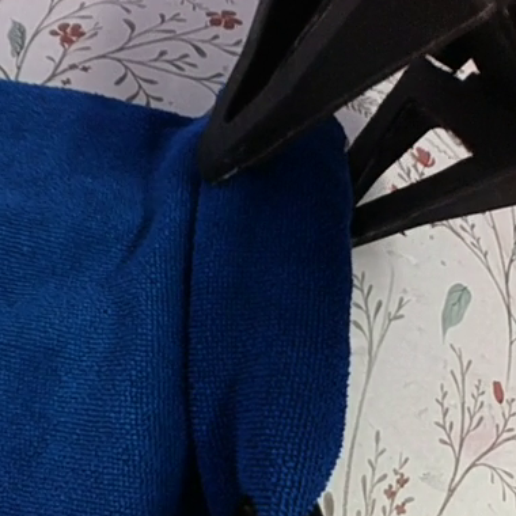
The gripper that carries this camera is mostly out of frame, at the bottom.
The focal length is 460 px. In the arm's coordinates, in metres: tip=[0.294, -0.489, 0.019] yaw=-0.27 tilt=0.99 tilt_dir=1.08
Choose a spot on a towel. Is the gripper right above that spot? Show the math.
Towel: pixel (8, 300)
Spot straight below the gripper: (257, 513)
Gap right in the picture ~ -0.068 m
Gap up in the picture ~ 0.044 m
Picture right, in the arm's axes = (cos(yaw), sin(yaw)) = (cos(-0.27), sin(-0.27)) = (0.964, -0.267)
Picture up, in the arm's axes = (-sin(yaw), cos(yaw)) = (0.267, 0.964)
Move = gap right * picture right + gap up * picture up = -0.068 * (0.964, -0.267) + 0.044 * (0.267, 0.964) = (-0.054, 0.061) m
New position = tip + move = (0.294, -0.489) + (-0.054, 0.061) = (0.240, -0.428) m
Length of the move = sqrt((-0.054)**2 + 0.061**2) = 0.081 m
Lined up (within 0.02 m)? 0.081 >= 0.02, so no
